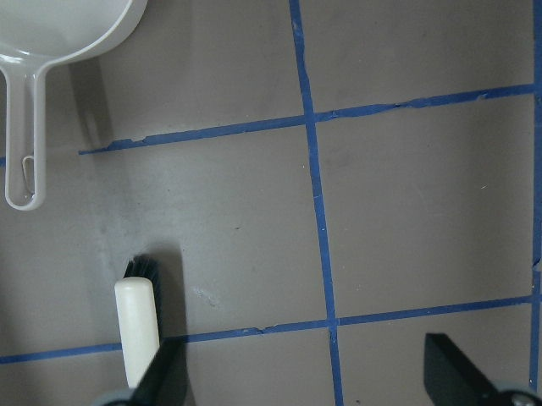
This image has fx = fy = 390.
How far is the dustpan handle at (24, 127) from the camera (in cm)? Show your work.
Actual size ≈ 13.0 cm
Opposite edges: (24, 70), (24, 210)
Size in pixels = 210 - 70 = 140 px
Distance from the camera = focal length × actual size / size in pixels = 390 × 13.0 / 140 = 36.2 cm
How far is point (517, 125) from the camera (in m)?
0.406
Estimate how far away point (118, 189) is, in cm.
42.6
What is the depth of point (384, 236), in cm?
43.6
